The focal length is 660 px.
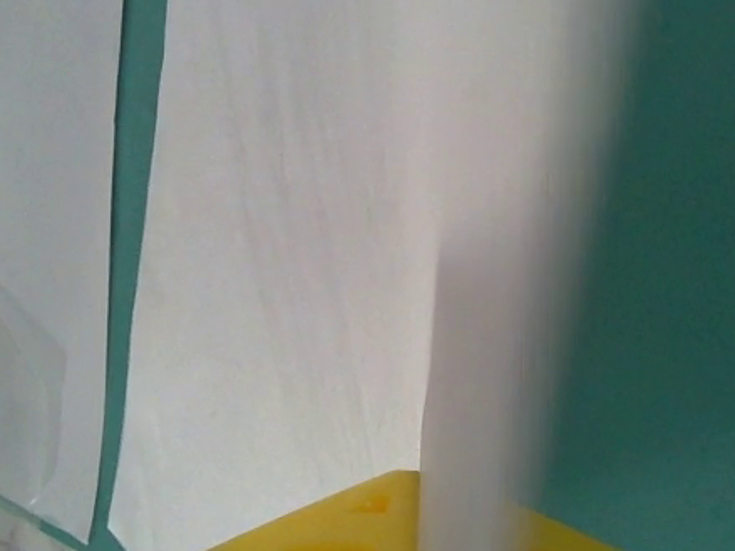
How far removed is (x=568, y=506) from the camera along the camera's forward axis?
0.511 ft

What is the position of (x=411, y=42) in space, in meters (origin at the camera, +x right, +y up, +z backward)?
(0.011, 0.058, -0.162)

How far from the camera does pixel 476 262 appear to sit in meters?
0.159

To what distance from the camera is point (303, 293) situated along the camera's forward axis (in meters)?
0.190

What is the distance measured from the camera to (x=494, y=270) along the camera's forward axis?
0.157 meters

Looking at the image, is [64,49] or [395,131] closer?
[395,131]

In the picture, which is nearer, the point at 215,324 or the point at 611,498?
the point at 611,498

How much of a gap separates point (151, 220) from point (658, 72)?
0.526 ft

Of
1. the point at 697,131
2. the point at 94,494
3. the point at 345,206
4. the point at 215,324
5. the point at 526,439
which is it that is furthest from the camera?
the point at 94,494

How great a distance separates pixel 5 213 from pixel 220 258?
0.356 ft

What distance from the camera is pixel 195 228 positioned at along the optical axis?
212 millimetres

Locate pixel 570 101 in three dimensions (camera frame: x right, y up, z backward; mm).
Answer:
(46, 39, -145)

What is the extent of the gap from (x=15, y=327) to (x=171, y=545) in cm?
10.5

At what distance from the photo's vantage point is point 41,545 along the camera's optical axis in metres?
0.280

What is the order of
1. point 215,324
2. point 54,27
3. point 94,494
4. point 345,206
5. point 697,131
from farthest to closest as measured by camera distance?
1. point 94,494
2. point 54,27
3. point 215,324
4. point 345,206
5. point 697,131

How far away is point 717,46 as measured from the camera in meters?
0.132

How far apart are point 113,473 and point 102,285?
6.9 centimetres

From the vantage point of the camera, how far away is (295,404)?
0.199 m

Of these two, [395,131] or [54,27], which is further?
[54,27]

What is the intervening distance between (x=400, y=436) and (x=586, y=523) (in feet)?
0.172

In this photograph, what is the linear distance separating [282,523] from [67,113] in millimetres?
203

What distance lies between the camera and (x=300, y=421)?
199mm

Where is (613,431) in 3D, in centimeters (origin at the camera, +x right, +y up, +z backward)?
(5.8, -3.6, -15.1)
